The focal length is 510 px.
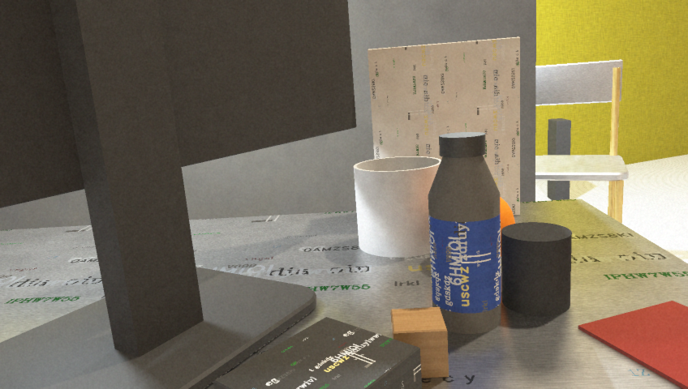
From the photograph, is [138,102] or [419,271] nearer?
[138,102]

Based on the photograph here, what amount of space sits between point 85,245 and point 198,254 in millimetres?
173

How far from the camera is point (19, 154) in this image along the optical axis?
28.3 centimetres

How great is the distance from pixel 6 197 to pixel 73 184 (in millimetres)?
38

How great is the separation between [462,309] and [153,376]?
0.197 meters

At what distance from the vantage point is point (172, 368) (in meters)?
0.309

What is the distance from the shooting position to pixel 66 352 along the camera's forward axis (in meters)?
0.339

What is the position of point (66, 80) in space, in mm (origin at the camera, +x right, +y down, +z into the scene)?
(-163, -67, 299)

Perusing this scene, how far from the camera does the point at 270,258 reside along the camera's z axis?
0.523 metres

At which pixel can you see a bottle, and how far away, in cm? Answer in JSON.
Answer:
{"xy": [465, 236], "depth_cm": 32.8}

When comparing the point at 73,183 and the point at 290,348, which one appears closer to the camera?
the point at 290,348

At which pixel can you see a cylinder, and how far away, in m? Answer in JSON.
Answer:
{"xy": [536, 268], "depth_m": 0.352}

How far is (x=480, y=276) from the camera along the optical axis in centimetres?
33.4

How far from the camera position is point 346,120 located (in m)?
0.573

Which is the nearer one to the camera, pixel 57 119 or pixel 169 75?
pixel 57 119

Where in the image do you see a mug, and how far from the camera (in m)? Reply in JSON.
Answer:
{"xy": [394, 205], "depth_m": 0.487}

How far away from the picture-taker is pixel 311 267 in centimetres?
48.8

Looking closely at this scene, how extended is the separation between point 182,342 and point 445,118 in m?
0.386

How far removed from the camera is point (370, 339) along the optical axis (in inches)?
11.34

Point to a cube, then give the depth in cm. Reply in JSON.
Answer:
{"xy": [423, 336], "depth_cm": 28.9}

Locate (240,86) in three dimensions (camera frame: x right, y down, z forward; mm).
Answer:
(-87, -91, 428)
